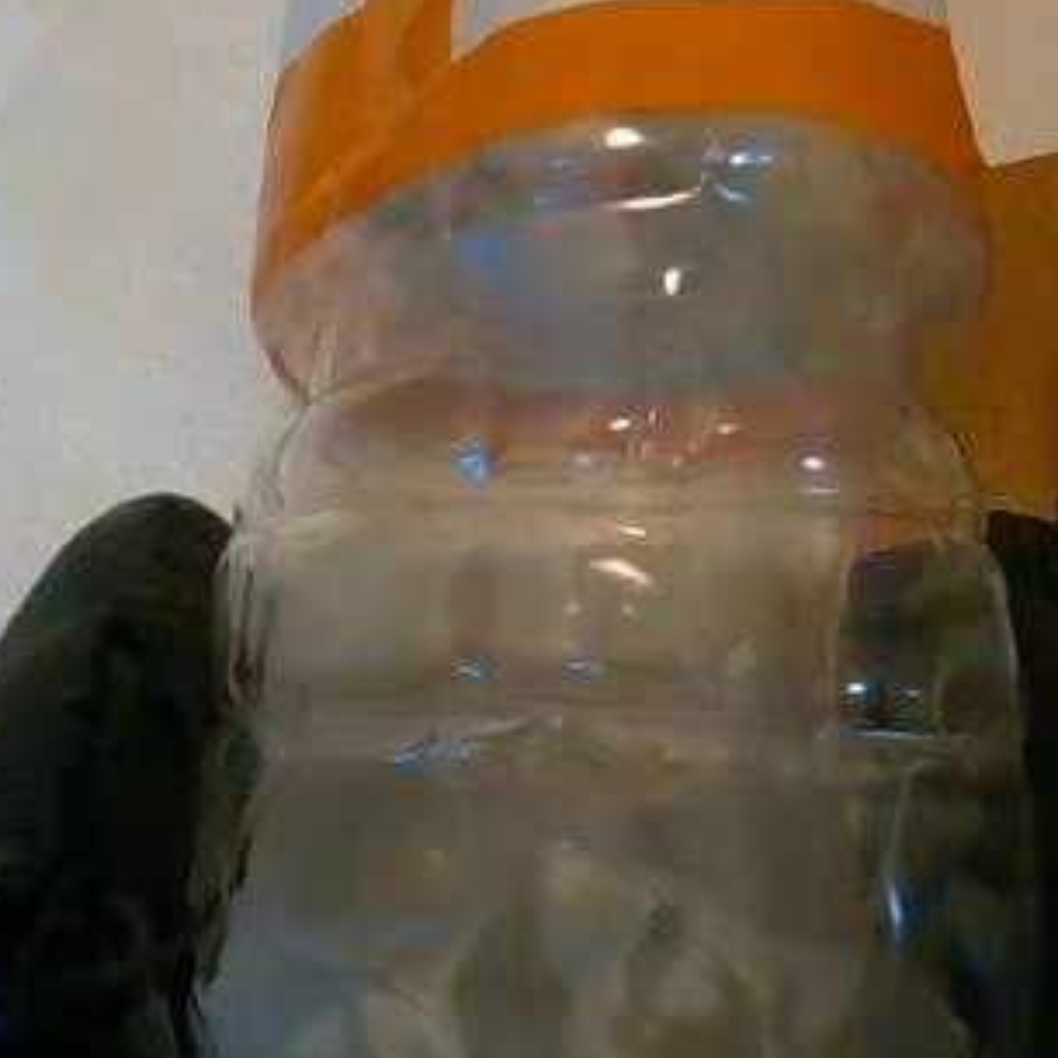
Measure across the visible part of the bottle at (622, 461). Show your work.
True size ≈ 4.3 cm
Edges: (265, 461), (962, 461)
Size in the image = 962 - 265 = 697 px
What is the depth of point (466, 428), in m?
0.083
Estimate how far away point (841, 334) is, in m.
0.082
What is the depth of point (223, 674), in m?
0.085
